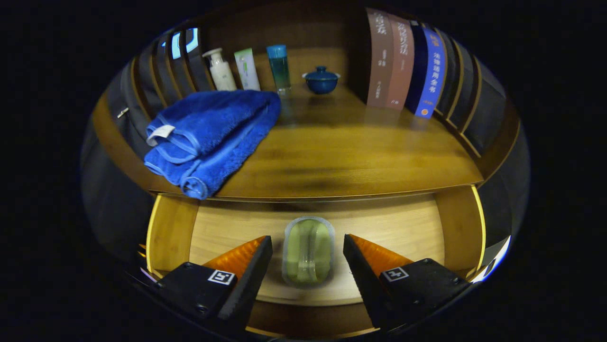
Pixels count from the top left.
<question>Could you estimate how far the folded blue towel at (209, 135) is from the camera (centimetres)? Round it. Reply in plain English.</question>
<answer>The folded blue towel at (209, 135) is at a depth of 12cm.</answer>
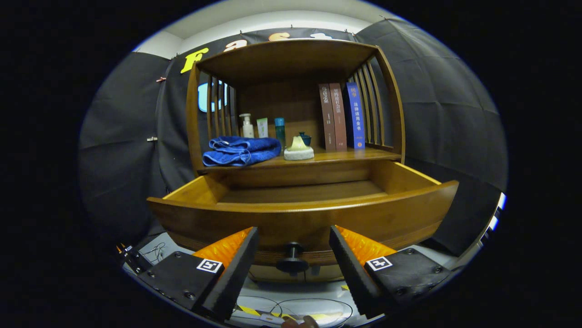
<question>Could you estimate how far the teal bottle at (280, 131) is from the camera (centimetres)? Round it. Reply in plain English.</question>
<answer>The teal bottle at (280, 131) is at a depth of 56cm.</answer>
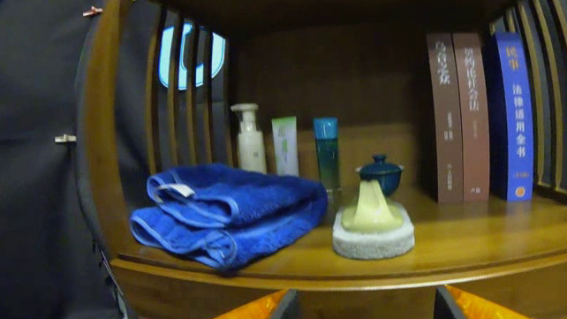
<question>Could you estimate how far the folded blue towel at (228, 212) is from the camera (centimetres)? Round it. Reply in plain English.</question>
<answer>The folded blue towel at (228, 212) is at a depth of 26cm.</answer>
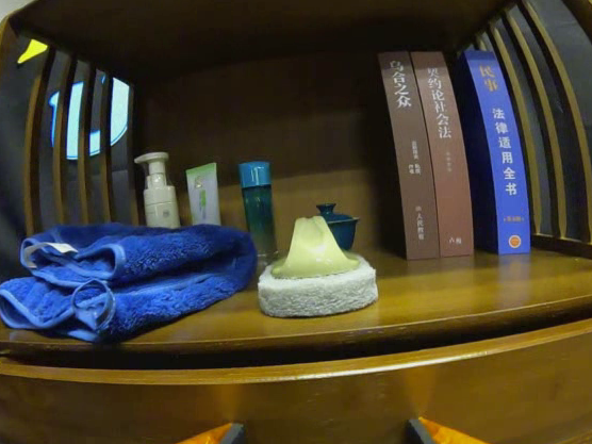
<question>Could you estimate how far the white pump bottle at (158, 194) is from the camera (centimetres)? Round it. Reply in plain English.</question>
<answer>The white pump bottle at (158, 194) is at a depth of 43cm.</answer>
